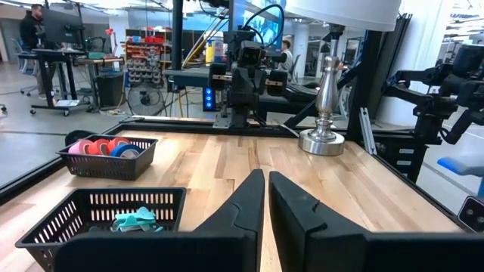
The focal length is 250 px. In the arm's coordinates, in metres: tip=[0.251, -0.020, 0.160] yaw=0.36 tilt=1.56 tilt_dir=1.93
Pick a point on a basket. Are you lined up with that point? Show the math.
Basket: at (88, 208)
Going straight down, the gripper lands: below the image
Gap right in the image: about -0.194 m
Gap up in the image: about 0.151 m
Image right, in the arm's axes = (cos(yaw), sin(yaw)) = (cos(0.36), sin(0.36)) = (0.936, 0.352)
Image up, in the arm's axes = (-sin(yaw), cos(yaw)) = (-0.352, 0.936)
Move = gap right * image right + gap up * image up = -0.194 * (0.936, 0.352) + 0.151 * (-0.352, 0.936) = (-0.235, 0.073) m
Goal = tip + move = (0.251, -0.020) + (-0.235, 0.073) = (0.016, 0.053) m
Distance to move = sqrt((-0.235)^2 + 0.073^2) = 0.246 m
Lined up (within 0.02 m)? 0.246 >= 0.02, so no
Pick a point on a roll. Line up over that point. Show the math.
Roll: at (81, 146)
Going straight down, the gripper lands: below the image
Gap right in the image: about -0.261 m
Gap up in the image: about 0.255 m
Image right, in the arm's axes = (cos(yaw), sin(yaw)) = (cos(0.36), sin(0.36)) = (0.936, 0.352)
Image up, in the arm's axes = (-sin(yaw), cos(yaw)) = (-0.352, 0.936)
Move = gap right * image right + gap up * image up = -0.261 * (0.936, 0.352) + 0.255 * (-0.352, 0.936) = (-0.334, 0.147) m
Goal = tip + move = (0.251, -0.020) + (-0.334, 0.147) = (-0.083, 0.127) m
Distance to move = sqrt((-0.334)^2 + 0.147^2) = 0.365 m
Lined up to begin with (within 0.02 m)? 0.365 >= 0.02, so no
